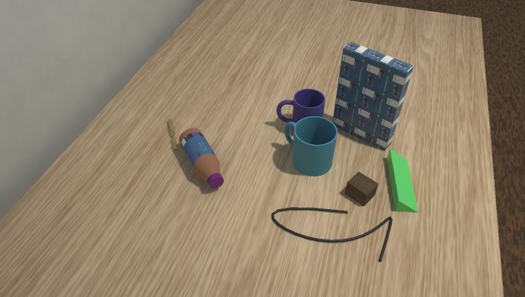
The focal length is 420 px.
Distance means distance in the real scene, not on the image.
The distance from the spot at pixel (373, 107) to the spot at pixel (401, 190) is 0.18 m.
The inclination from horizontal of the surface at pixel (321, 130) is 89 deg.
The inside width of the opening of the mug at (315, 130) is 0.08 m.
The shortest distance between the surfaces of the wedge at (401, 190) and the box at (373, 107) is 0.02 m.
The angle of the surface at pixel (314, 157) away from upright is 1 deg.
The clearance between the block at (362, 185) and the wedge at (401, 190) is 0.03 m.
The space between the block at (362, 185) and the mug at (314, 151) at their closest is 0.06 m.
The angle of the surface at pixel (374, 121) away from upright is 0 deg.
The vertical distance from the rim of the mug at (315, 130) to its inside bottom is 0.09 m.
